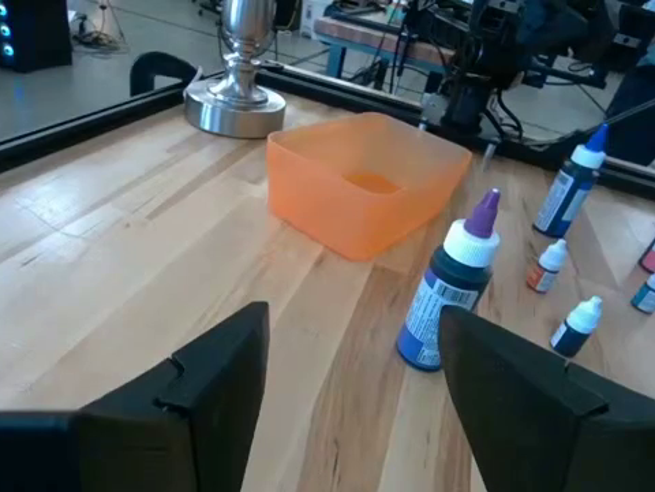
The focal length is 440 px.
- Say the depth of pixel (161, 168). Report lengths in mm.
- 440 millimetres
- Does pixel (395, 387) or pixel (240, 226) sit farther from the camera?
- pixel (240, 226)
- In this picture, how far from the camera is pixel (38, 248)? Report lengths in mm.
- 308 millimetres
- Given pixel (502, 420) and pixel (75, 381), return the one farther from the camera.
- pixel (75, 381)
